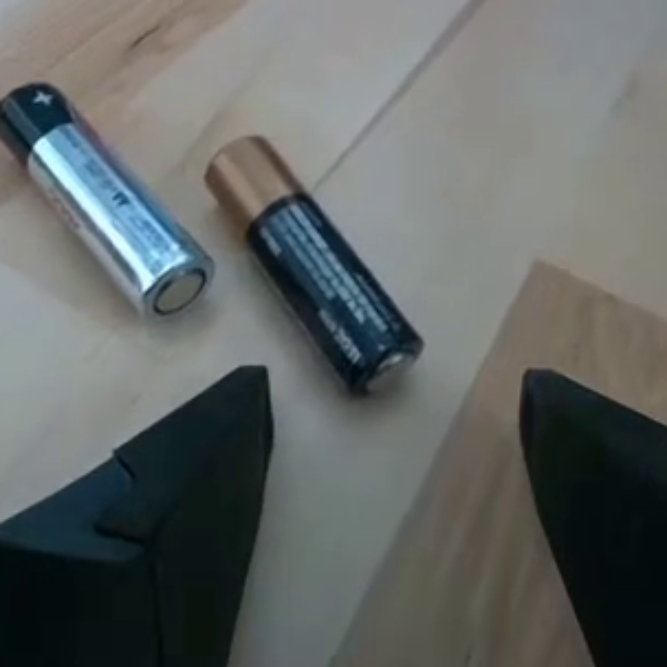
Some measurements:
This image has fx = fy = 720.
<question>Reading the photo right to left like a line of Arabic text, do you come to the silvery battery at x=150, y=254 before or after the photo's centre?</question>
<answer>after</answer>
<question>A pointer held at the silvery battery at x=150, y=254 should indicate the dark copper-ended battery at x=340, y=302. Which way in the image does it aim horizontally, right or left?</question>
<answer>right</answer>
